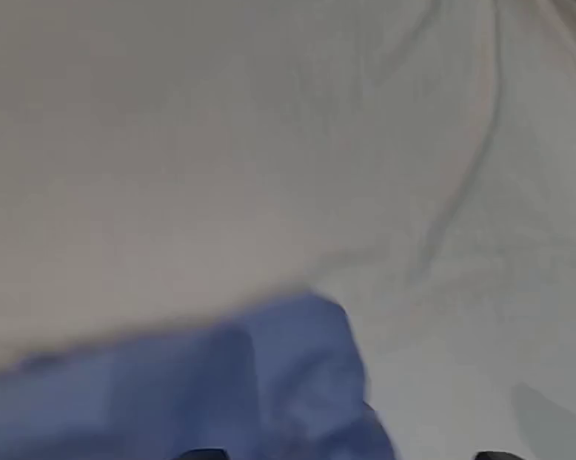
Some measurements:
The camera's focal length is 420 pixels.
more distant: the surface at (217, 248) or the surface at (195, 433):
The surface at (217, 248)
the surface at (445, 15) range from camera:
43.6 centimetres
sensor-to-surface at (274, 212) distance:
25.2 centimetres
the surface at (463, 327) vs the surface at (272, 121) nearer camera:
The surface at (463, 327)
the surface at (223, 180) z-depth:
25.6 centimetres
